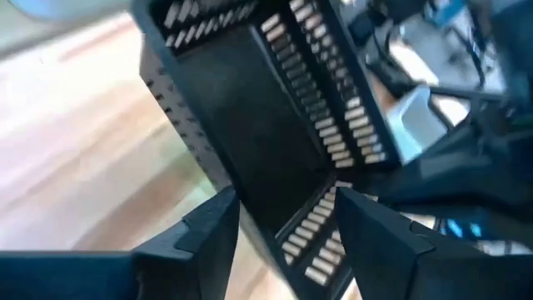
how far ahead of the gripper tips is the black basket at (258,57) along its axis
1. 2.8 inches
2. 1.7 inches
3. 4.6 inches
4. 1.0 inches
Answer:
3.
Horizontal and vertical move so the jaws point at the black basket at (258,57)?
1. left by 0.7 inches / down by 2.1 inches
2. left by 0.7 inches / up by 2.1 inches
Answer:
2.
